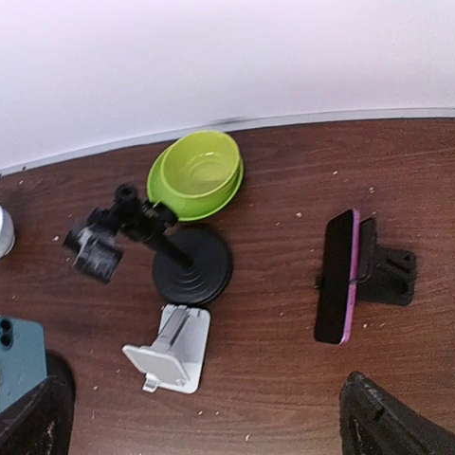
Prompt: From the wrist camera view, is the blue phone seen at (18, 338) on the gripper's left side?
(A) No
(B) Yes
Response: B

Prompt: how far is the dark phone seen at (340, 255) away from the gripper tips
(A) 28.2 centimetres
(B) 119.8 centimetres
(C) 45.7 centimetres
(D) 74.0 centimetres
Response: A

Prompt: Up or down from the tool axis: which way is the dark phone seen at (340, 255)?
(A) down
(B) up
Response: A

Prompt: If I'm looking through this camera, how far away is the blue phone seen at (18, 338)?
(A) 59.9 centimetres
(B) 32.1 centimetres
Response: B

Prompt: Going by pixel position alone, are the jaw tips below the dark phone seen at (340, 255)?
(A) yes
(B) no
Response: A

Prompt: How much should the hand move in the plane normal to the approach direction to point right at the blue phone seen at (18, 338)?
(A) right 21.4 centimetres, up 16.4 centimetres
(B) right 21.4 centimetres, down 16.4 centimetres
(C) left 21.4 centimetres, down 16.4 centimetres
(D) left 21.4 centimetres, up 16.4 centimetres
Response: C

